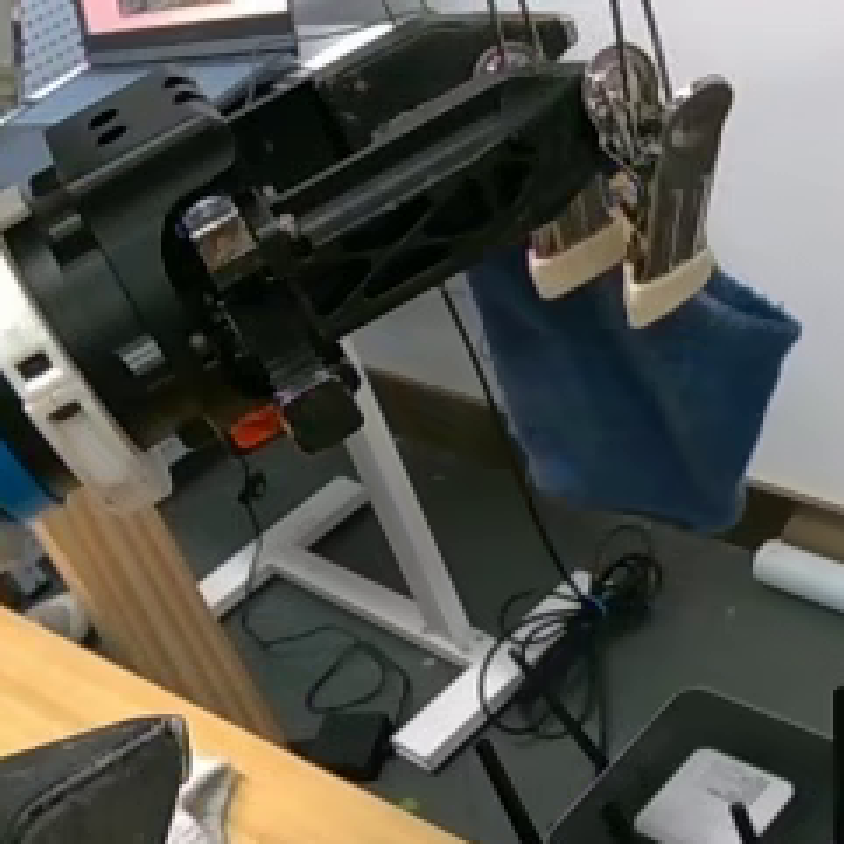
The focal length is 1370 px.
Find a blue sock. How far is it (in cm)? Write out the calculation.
Location: (635, 418)
Edges: (492, 357), (760, 412)
Span in pixels = sqrt((760 - 492)**2 + (412 - 357)**2) = 274 px
Physical span ~ 6.1 cm
Distance = focal length * physical span / span in pixels = 1370 * 6.1 / 274 = 30.5 cm
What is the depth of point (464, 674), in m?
1.40
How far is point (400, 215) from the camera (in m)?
0.22
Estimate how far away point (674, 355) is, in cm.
28.6
